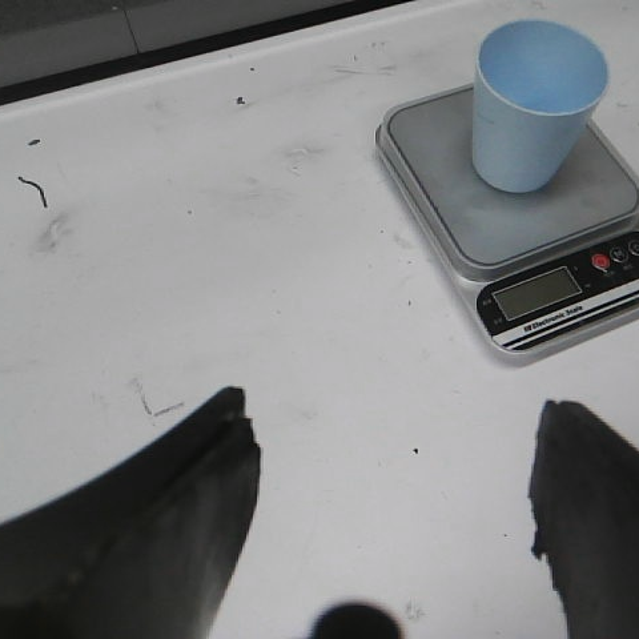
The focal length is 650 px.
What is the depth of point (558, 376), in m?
0.402
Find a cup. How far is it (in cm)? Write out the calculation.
Location: (539, 80)
Edges: (475, 79), (581, 132)
Size in the image = sqrt((581 - 475)**2 + (132 - 79)**2) = 119 px
Real size ~ 6.8 cm
Depth = focal length * real size / size in the image = 650 * 6.8 / 119 = 37.1 cm
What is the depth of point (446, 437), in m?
0.377
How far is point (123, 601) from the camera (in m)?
0.072
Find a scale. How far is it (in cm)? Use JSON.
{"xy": [555, 265], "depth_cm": 41.7}
